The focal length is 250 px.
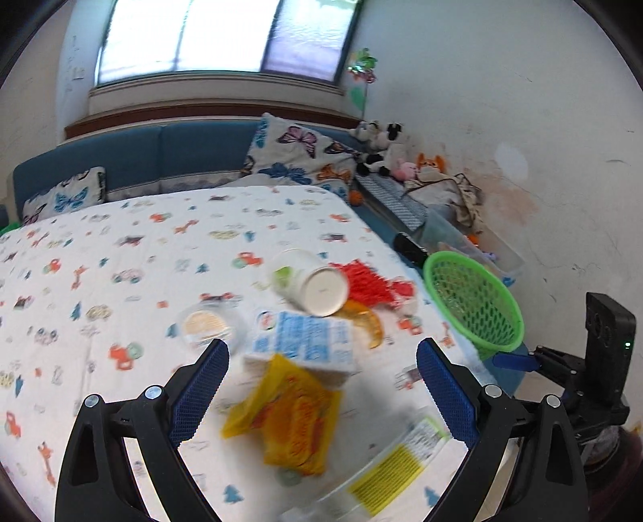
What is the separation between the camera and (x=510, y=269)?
86.5 centimetres

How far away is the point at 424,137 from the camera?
1161mm

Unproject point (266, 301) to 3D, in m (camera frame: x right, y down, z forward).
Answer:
(-0.070, 0.036, 0.312)

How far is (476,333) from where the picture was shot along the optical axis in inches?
21.20

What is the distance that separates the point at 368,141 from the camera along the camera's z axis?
1319 millimetres

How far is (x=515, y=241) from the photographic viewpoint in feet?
2.732

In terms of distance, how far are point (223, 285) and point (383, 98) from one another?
65.12 inches

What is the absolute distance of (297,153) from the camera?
1.119 meters

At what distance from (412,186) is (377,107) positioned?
2.480ft

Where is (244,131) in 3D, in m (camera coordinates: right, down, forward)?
(-0.379, -0.706, 1.049)

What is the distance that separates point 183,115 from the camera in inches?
41.29

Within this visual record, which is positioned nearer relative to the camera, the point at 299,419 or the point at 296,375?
the point at 299,419

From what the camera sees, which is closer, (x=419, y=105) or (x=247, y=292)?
(x=247, y=292)

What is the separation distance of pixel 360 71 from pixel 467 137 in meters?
0.764

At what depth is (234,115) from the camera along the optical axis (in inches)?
47.02

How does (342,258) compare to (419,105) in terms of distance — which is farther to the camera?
(419,105)

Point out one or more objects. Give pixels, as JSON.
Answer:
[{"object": "window", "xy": [225, 36]}]

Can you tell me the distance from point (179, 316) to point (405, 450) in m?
0.277
